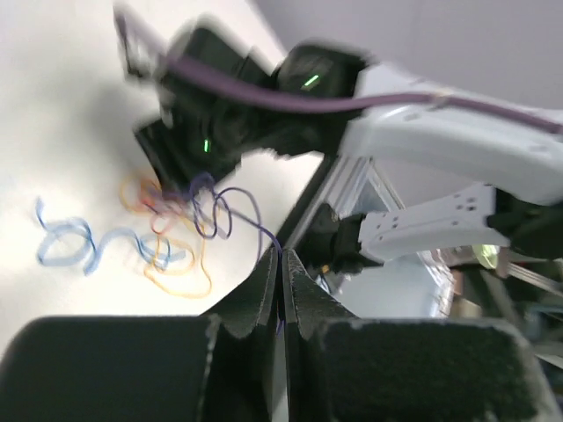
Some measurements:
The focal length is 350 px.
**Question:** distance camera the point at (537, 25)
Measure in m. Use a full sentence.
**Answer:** In this image, the depth of the point at (537, 25) is roughly 0.50 m.

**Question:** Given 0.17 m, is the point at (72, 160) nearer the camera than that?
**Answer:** No

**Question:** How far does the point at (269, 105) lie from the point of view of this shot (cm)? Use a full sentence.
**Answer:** The point at (269, 105) has a depth from the camera of 26 cm.

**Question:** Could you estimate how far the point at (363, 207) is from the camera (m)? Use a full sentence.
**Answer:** Relative to the camera, the point at (363, 207) sits at a depth of 0.77 m.

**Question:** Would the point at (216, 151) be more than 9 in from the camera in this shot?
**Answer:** Yes

